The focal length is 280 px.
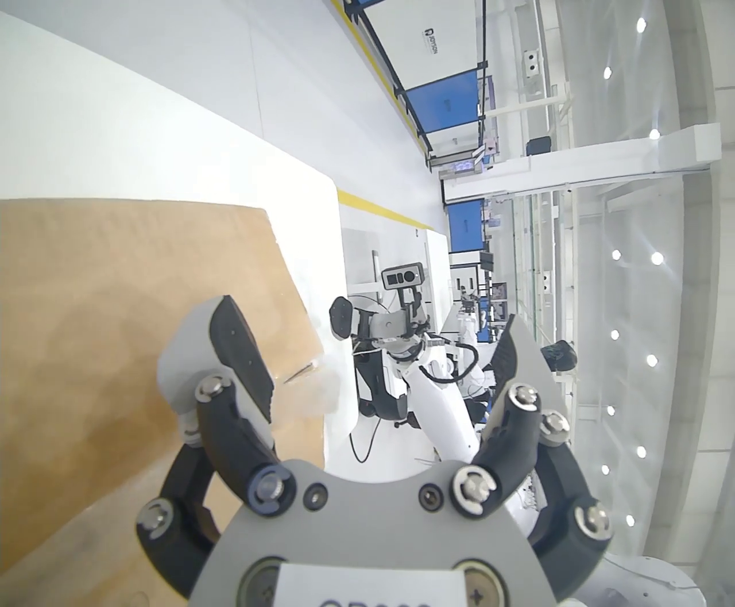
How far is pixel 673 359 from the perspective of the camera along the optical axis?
189.57 inches

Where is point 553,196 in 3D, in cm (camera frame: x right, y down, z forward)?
(378.0, -229.0, 570.7)

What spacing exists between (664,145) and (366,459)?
6687 mm

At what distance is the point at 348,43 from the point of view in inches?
86.81

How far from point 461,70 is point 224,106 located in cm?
324.1

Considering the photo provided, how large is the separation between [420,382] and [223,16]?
5.387 ft

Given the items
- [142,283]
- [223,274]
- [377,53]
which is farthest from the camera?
[377,53]

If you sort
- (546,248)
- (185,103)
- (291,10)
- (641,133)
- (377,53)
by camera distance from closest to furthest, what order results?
(185,103) < (291,10) < (377,53) < (641,133) < (546,248)

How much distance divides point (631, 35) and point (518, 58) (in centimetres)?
201.2

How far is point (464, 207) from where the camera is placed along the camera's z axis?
6.057 metres

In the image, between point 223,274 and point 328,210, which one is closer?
point 223,274

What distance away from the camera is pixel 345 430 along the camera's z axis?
0.641 metres

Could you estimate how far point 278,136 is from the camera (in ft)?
4.564

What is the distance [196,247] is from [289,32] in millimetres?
2073

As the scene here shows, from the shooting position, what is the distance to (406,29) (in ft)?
8.055

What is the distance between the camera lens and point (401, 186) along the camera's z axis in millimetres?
3527

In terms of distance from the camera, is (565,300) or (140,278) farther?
(565,300)

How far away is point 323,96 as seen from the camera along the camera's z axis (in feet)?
5.989

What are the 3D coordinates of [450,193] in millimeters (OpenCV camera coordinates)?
(1636, -2392, 5943)

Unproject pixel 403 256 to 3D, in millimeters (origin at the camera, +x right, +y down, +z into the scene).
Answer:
(367, -598, 3478)

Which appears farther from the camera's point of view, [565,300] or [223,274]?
[565,300]

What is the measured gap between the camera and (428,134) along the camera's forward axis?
473.5cm

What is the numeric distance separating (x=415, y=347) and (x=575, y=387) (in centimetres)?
699.2
